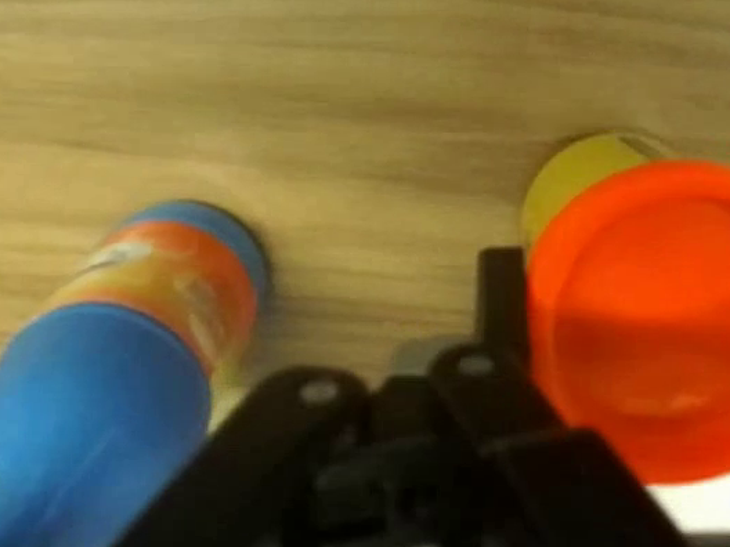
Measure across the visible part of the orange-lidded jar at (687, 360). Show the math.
Real size: about 5.0 cm
Edge pixels: (671, 159), (698, 481)
Size in pixels = sqrt((698 - 671)^2 + (481 - 159)^2) = 323 px
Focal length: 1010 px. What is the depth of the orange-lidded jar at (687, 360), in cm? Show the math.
Distance = focal length * real size / size in pixels = 1010 * 5.0 / 323 = 15.6 cm
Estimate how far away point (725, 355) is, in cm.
15.7
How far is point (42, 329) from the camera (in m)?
0.15
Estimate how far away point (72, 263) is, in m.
0.21
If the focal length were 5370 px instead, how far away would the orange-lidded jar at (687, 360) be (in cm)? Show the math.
Distance = focal length * real size / size in pixels = 5370 * 5.0 / 323 = 83.1 cm
